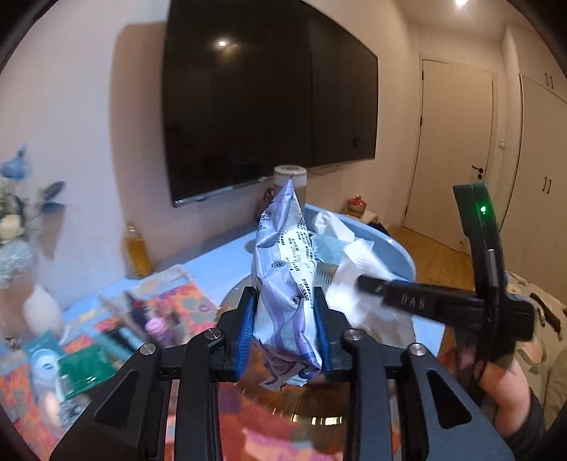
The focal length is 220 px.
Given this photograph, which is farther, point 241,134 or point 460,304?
point 241,134

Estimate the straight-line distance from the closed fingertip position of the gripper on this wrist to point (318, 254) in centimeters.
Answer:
34.8

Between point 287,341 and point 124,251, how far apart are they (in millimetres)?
467

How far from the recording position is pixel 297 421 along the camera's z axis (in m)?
0.193

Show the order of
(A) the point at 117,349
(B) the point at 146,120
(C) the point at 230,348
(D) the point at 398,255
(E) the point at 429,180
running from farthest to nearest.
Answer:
(E) the point at 429,180 > (D) the point at 398,255 > (B) the point at 146,120 > (A) the point at 117,349 > (C) the point at 230,348

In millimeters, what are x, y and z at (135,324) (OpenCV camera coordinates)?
(-143, 86, 166)

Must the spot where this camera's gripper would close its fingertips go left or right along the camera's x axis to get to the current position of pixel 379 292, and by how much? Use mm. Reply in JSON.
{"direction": "right", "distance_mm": 94}

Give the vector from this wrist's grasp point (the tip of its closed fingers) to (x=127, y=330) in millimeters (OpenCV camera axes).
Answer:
(-146, 55, 25)

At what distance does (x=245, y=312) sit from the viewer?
10.0 cm

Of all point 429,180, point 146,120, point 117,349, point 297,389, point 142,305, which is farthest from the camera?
point 429,180

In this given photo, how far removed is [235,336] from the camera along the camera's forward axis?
0.270 ft

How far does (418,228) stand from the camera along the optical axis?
2.372 metres

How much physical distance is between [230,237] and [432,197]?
2476 mm

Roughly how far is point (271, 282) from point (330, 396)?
224mm

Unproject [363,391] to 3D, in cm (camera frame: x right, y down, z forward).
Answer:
(2.5, 4.7, 5.1)

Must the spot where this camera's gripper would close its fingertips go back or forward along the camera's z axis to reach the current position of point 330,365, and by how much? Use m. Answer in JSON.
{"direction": "back", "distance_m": 0.062}

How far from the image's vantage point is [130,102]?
28.8cm

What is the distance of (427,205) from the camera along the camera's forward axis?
2173 mm

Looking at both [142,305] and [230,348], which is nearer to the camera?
[230,348]

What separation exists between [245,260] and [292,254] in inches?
15.51

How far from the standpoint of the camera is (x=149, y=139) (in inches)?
13.97

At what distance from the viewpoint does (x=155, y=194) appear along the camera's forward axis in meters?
0.415

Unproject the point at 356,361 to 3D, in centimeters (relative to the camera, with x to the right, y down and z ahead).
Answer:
(2.7, 4.4, 6.5)

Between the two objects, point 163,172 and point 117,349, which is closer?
point 117,349

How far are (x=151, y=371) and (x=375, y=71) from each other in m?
1.186

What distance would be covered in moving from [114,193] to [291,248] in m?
0.417

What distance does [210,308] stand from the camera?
35.5cm
